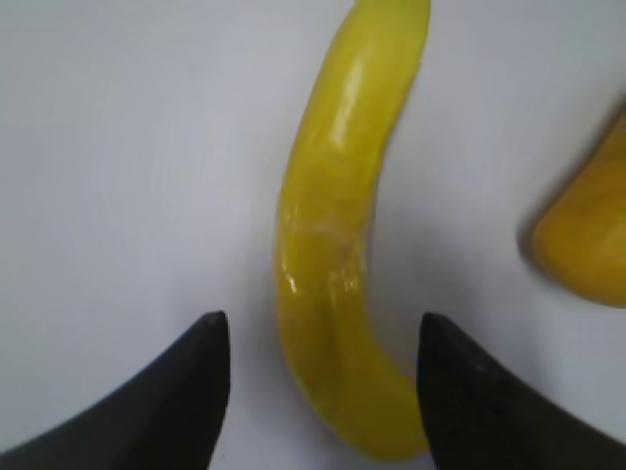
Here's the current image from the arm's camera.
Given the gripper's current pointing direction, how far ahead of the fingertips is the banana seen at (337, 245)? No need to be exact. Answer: about 5 cm
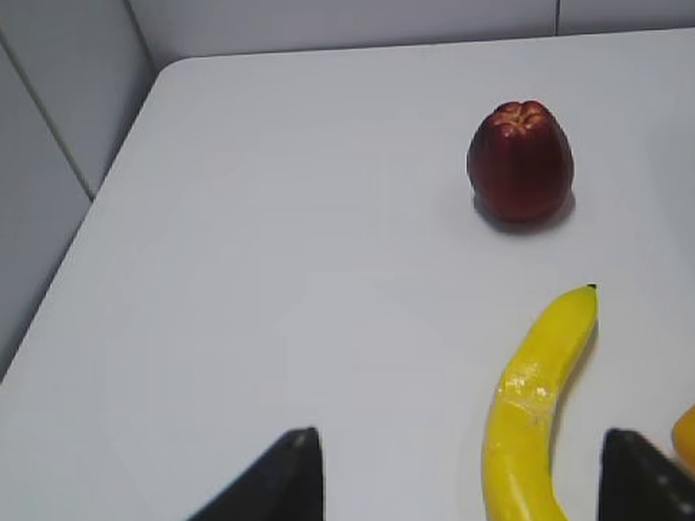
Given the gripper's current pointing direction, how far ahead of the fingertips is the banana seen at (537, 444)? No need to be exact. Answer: about 20 cm
